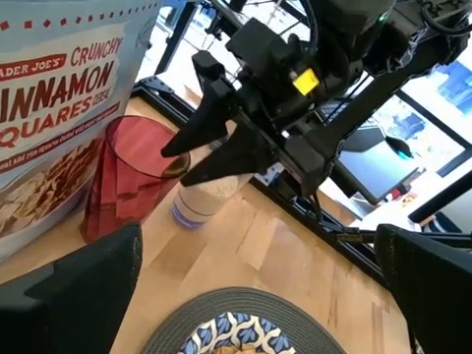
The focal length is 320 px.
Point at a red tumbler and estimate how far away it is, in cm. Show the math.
Pixel: (130, 177)
Endpoints: (94, 174), (166, 192)
Apparent size = √((166 − 94)² + (192 − 174)²) = 74 px
Physical size ≈ 7.5 cm
Depth = focal length × physical size ÷ apparent size = 320 × 7.5 ÷ 74 = 32.4 cm
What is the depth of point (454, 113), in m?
3.03
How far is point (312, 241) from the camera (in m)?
0.64
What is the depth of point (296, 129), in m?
0.30
